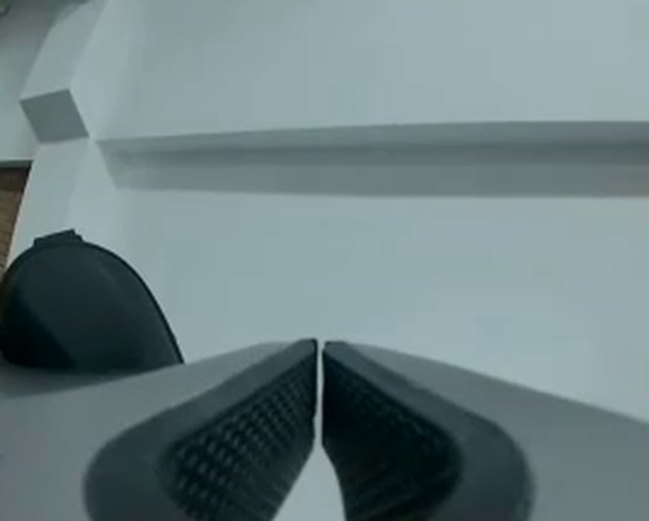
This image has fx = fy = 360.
Looking at this photo, would you say the spot at (248,236) is nearer to the camera than the spot at (570,282)? Return a boolean. Answer: False
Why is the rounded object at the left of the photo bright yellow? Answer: The rounded object at the left is not bright yellow; it is black or very dark.
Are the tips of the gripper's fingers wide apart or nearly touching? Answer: Nearly touching
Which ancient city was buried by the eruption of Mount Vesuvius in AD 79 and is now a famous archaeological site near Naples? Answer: The city was Pompeii.
Give me the depth of the case at (81,304). Answer: 5.6 inches.
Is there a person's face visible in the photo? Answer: No, no person's face is visible in the photo.
Estimate depth: the spot at (216,253). Answer: 42.4 inches.
What is the distance between the camera and the spot at (618,221)? Answer: 30.7 inches.
